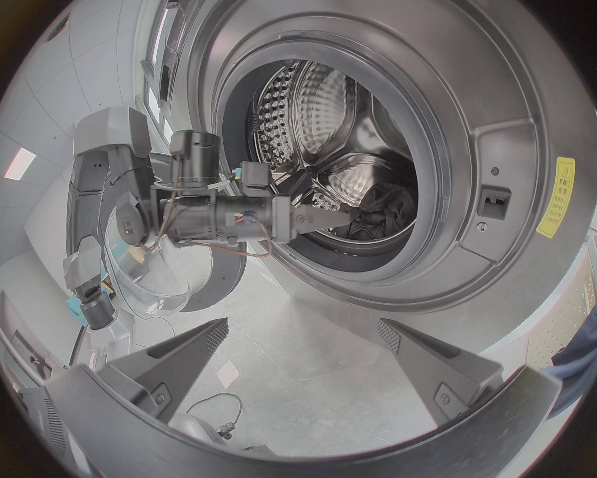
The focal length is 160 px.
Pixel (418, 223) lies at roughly 11 cm from the camera.
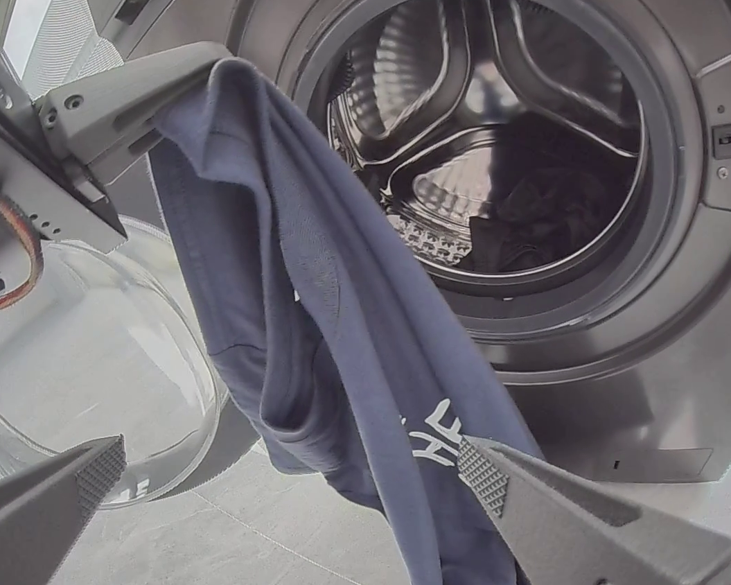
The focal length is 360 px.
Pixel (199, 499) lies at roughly 66 cm from the camera.
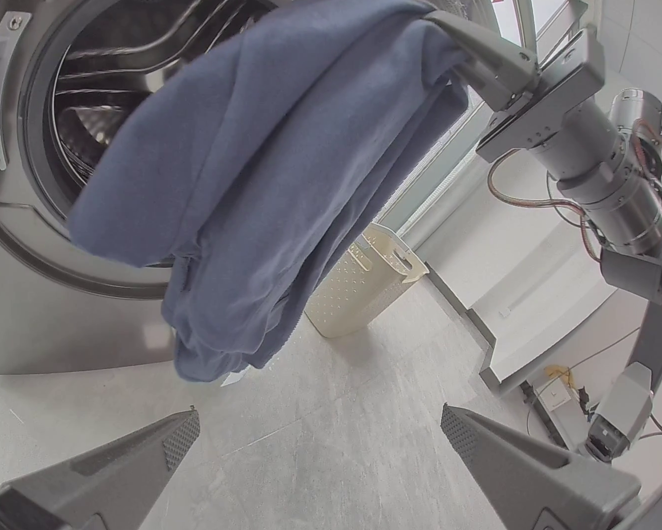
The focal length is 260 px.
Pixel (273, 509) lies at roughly 37 cm from the camera.
